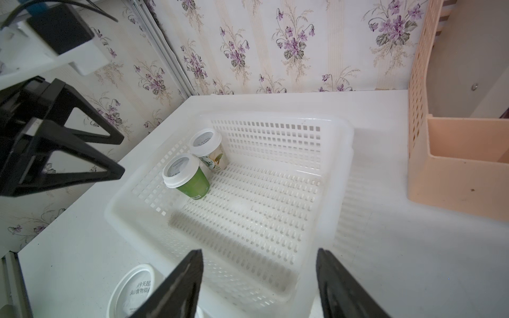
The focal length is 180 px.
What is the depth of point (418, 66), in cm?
34.1
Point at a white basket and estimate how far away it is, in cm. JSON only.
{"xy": [262, 221], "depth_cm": 31.0}
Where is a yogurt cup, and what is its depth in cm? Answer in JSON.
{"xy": [205, 147], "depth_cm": 37.4}
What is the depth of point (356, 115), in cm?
41.4
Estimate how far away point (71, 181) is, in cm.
17.9
